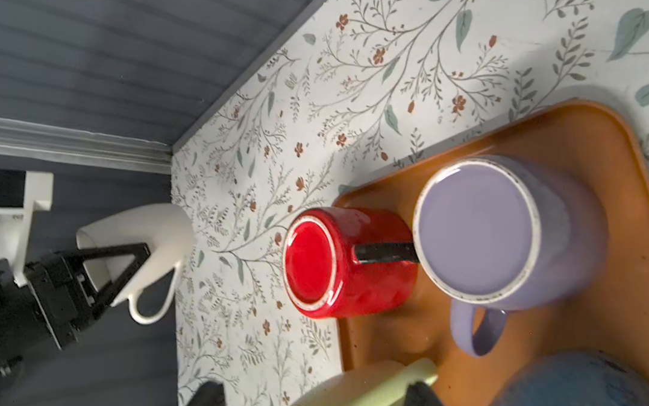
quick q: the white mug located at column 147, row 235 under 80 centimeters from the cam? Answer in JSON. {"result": true}
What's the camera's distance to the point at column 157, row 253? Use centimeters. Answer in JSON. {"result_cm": 42.7}
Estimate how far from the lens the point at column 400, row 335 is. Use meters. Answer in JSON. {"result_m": 0.362}
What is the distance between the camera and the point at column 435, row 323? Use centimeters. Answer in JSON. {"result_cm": 33.6}
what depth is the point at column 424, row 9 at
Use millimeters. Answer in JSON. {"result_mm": 360}
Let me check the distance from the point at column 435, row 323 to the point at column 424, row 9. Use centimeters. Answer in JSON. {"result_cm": 25.6}
